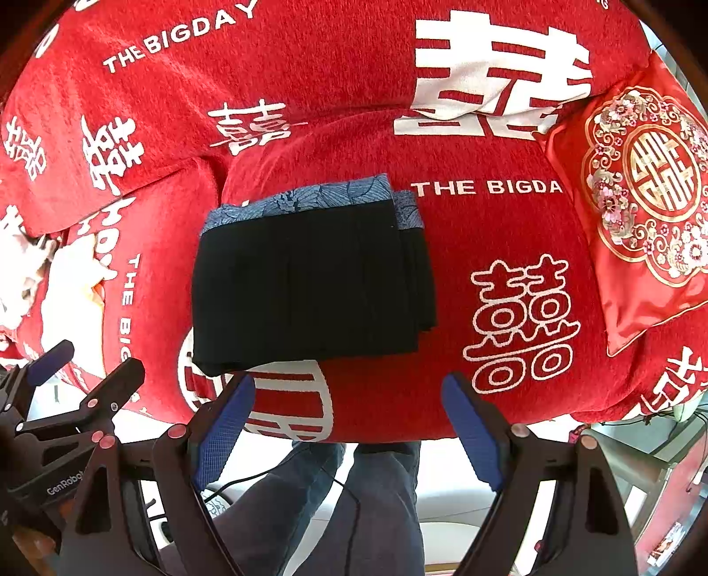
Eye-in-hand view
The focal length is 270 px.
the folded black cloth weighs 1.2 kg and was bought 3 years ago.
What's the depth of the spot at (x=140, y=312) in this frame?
0.389 m
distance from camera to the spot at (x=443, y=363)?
0.315 m
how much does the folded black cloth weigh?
the folded black cloth weighs 1.2 kg.
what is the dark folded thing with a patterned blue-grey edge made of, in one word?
fabric
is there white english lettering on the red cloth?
yes, there is
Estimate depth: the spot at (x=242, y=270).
0.291 m
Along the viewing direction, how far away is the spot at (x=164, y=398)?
0.378 m
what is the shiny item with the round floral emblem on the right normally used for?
it's a cushion, normally used for resting or leaning on.
